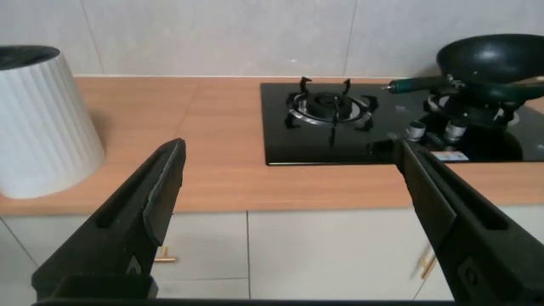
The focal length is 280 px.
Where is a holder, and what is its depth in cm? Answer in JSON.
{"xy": [42, 119], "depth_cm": 39.9}
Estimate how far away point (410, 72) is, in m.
1.010
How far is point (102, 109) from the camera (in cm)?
68.8
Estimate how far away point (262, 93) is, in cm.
77.9
